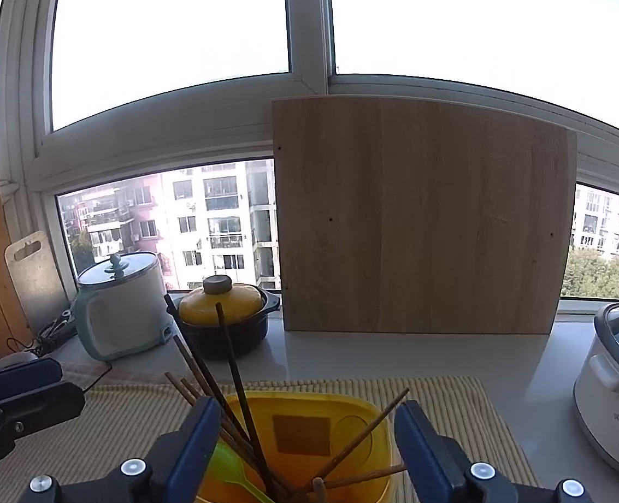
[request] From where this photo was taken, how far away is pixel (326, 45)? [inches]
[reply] The z-distance from the camera to pixel (326, 45) is 21.2 inches.
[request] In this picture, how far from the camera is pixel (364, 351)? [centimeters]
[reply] The z-distance from the camera to pixel (364, 351) is 54.1 centimeters.
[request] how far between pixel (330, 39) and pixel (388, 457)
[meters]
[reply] The direct distance between pixel (330, 39) and pixel (388, 457) works out to 0.652 meters.
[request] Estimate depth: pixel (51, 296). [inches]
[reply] Pixel (51, 296) appears at a camera distance of 26.5 inches.
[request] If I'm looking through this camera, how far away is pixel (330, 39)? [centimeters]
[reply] Pixel (330, 39) has a depth from the camera of 54.9 centimeters.
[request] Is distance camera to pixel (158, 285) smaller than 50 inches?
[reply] yes
